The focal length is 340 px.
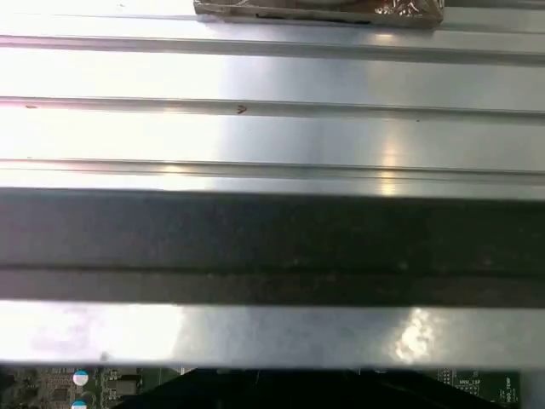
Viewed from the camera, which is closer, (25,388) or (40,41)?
(25,388)

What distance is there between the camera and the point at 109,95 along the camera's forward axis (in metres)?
0.217

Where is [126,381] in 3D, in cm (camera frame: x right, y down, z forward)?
(-7.5, 9.0, 17.4)

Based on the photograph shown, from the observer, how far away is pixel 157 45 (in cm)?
22.2

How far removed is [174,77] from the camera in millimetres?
220

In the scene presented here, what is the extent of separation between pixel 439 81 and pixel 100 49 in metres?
0.228

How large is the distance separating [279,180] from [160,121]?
8.7 centimetres

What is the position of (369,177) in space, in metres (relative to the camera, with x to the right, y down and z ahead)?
(0.065, -0.020, 0.224)

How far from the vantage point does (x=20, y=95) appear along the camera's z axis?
21.4 centimetres

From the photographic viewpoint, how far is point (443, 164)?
22.4 centimetres

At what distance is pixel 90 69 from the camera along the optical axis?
217 mm

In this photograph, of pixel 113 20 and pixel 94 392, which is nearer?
pixel 94 392

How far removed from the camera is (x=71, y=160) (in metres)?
0.216

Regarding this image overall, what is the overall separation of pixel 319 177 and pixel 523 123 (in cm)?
14.5

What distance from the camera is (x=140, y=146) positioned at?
0.218m

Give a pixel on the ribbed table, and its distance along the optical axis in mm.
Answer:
(273,76), 224 mm

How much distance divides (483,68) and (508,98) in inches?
1.05
